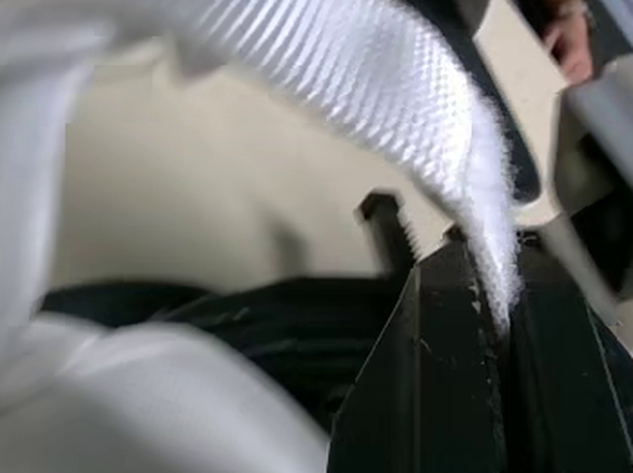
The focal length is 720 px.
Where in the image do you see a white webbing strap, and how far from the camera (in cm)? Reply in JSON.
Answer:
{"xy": [379, 49], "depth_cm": 7.2}

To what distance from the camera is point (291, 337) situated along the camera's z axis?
15.0 centimetres

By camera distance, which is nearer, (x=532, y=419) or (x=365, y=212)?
(x=532, y=419)

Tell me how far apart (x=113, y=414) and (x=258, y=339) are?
0.047 m

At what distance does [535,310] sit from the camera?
0.231 feet

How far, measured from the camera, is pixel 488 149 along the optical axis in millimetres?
77

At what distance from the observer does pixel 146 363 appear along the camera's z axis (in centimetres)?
10.7

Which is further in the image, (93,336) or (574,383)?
(93,336)

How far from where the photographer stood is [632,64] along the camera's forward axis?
0.518ft

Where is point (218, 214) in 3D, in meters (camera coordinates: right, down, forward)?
(-0.031, -0.007, 0.236)

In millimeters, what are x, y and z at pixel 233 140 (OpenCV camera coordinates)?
(-29, -34, 258)

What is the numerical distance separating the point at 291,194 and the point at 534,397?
0.206 metres

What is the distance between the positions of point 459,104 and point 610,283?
10.5 centimetres

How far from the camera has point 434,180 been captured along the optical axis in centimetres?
7.3

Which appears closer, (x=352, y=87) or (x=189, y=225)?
(x=352, y=87)

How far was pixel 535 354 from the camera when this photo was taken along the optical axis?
6.6 cm

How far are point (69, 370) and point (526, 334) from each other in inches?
2.57

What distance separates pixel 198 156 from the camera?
0.800 ft
